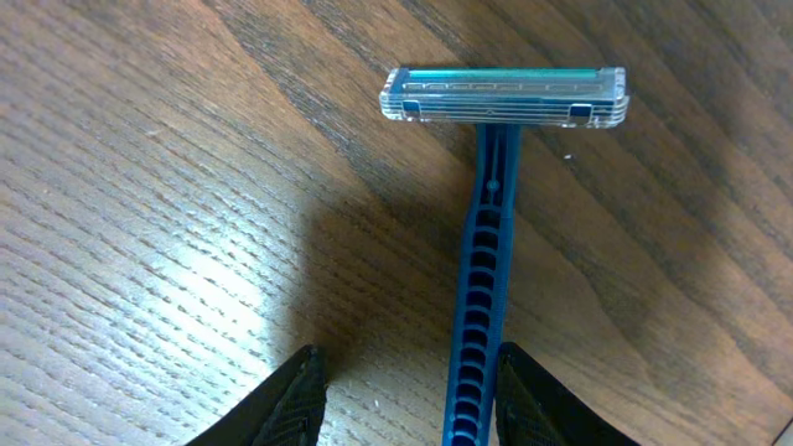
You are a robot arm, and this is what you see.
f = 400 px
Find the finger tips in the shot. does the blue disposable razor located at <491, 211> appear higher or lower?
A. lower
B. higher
B.
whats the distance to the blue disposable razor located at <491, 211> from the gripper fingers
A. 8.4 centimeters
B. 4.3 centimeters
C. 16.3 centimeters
B.
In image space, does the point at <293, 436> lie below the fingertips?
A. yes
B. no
A.
